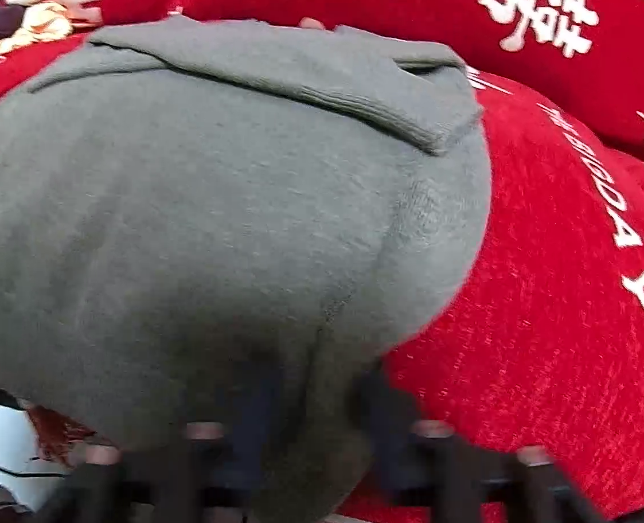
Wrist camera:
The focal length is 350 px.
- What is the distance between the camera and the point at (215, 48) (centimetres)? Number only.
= 21.0
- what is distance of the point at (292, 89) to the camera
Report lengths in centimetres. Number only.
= 17.8
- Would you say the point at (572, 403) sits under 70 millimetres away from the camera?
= no
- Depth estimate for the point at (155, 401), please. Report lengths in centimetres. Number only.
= 11.0
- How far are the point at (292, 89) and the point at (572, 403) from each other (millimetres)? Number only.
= 208
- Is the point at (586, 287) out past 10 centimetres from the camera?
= yes
